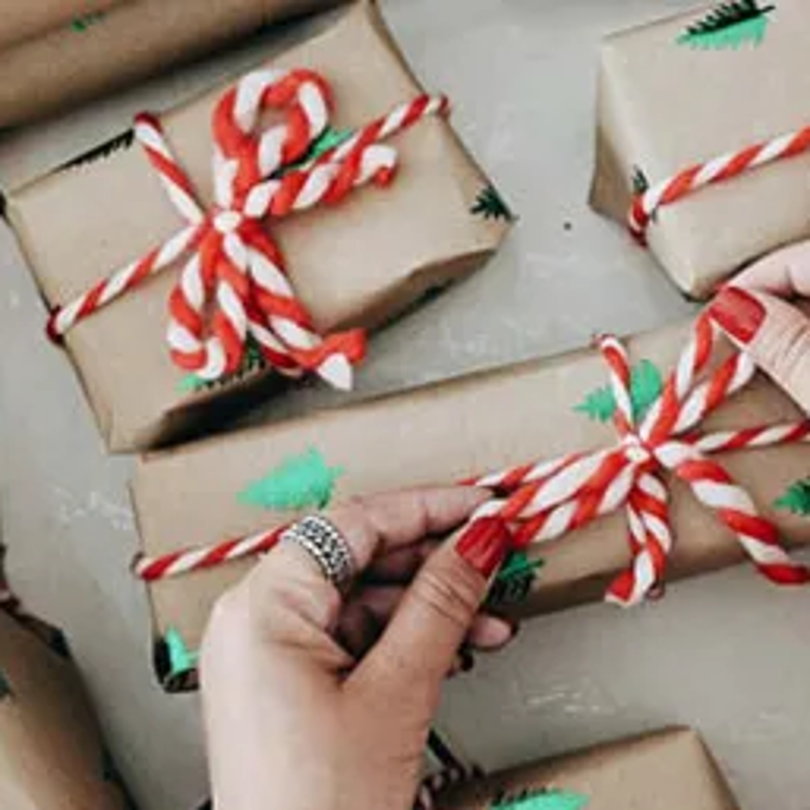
<question>What is the depth value of the ribbon bow located at (241, 222), in mm? Format: JSON</question>
<answer>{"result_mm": 776}</answer>
